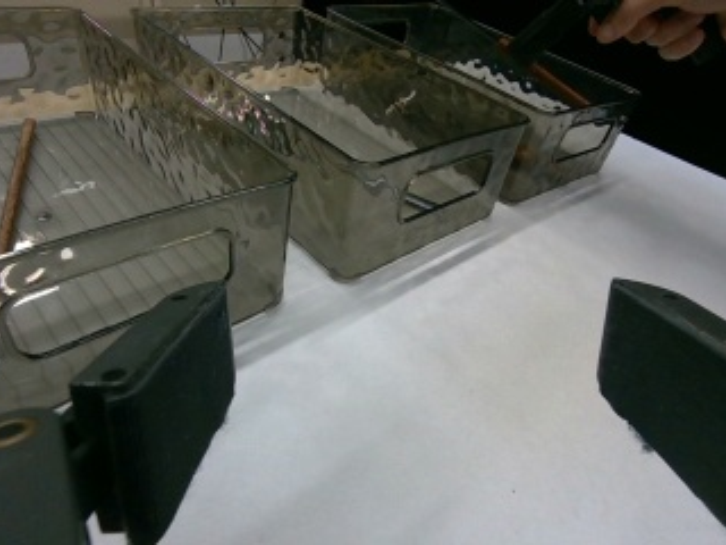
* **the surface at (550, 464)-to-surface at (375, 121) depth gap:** 21.9 cm
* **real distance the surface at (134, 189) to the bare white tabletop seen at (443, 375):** 22.5 cm
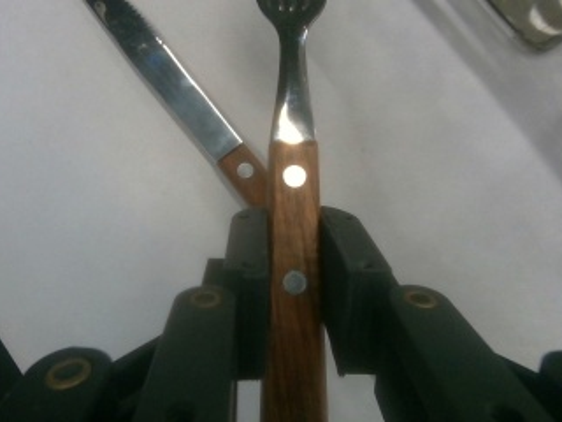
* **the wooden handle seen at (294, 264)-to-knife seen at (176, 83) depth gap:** 6.9 cm
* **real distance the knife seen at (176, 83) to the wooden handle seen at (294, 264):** 10.3 cm
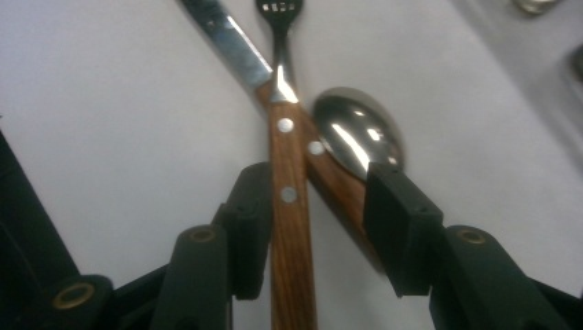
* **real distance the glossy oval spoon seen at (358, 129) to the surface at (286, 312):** 8.0 cm
